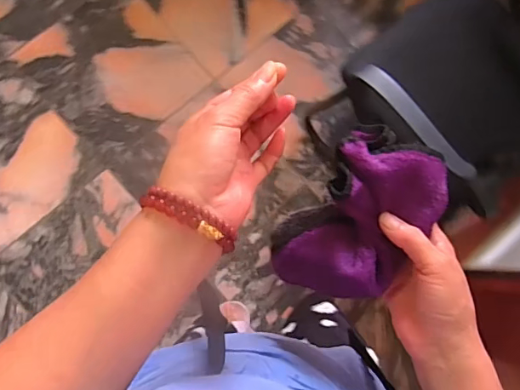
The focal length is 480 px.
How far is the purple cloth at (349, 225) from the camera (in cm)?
42.7
